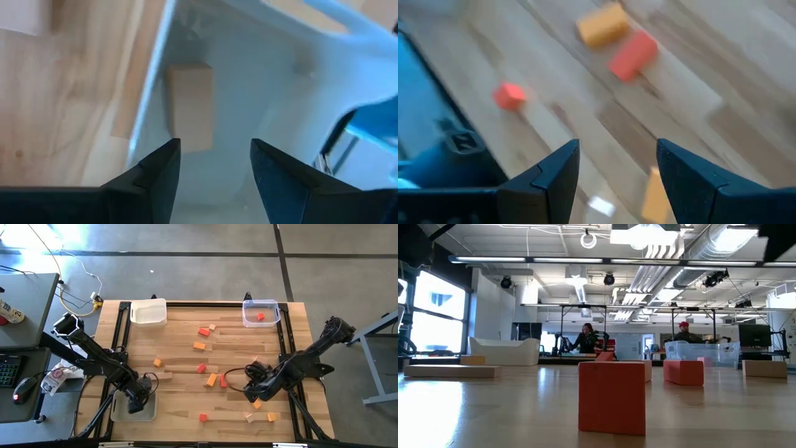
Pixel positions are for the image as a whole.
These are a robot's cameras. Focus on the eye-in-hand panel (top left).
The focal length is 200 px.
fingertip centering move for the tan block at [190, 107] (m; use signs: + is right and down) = [-0.017, -0.010]
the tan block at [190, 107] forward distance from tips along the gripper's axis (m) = 0.041
